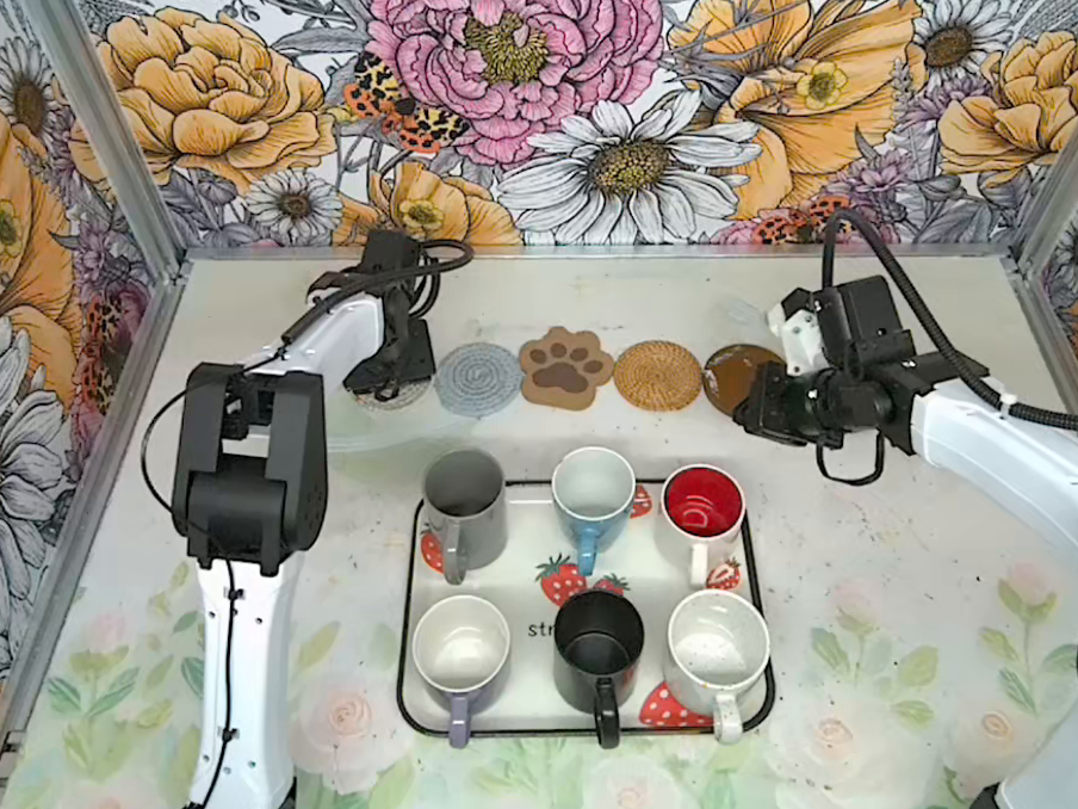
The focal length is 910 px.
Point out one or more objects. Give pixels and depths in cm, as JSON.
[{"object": "scratched brown wooden round coaster", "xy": [730, 370], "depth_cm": 112.0}, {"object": "cork paw print coaster", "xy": [557, 370], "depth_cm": 111.9}, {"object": "woven rattan round coaster", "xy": [661, 377], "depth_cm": 111.2}, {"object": "grey mug", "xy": [456, 493], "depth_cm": 90.4}, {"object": "white strawberry serving tray", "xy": [490, 652], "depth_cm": 87.2}, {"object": "red inside white mug", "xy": [706, 506], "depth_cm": 95.8}]
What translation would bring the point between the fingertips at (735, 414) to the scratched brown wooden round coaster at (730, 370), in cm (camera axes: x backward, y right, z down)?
-18.9, 3.0, -3.8
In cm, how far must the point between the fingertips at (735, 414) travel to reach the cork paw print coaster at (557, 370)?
26.6
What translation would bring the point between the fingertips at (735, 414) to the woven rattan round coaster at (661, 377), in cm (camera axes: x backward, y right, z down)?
-18.1, -5.7, -3.0
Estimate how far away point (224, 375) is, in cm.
63.5
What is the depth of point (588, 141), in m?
1.16
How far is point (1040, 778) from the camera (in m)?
0.62
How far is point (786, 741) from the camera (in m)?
0.84
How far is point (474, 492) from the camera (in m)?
0.90
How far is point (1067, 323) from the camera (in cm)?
121.9
